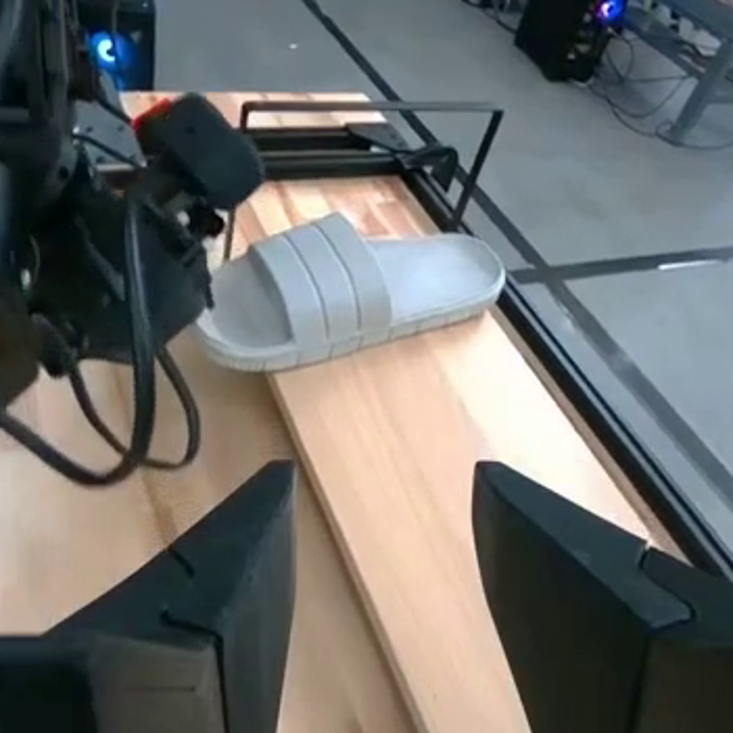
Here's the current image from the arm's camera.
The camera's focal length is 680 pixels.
Question: Does the photo show a light grey slide? True or false?
Answer: true

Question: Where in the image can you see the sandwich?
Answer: not in frame

